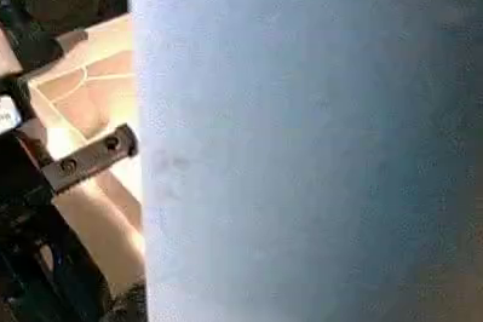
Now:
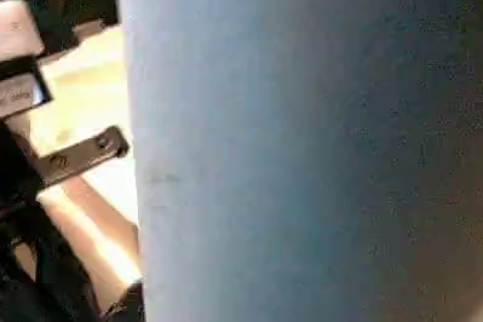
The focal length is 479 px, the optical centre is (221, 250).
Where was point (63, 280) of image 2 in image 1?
[77, 282]
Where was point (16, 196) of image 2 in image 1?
[24, 205]
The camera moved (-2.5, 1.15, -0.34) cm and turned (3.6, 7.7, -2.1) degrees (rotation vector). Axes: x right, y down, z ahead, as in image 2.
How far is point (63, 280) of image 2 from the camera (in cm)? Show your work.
Same point in image 1: (77, 282)
Lens distortion: small
Corrected for the turn = (77, 282) rotated by (-3.6, -7.7, 2.1) degrees = (1, 308)
Disparity in x = 1 − 63 = -62 px
Pixels from centre = 1 − 221 = -220 px
Depth = (focal length × move right − pixels from centre × move ahead) / disparity = (479 × (-2.5) − (-220) × (-0.34)) / (-62) = (-1197.5 − 74.8) / (-62) = -1272.3 / (-62) = 20.5 cm
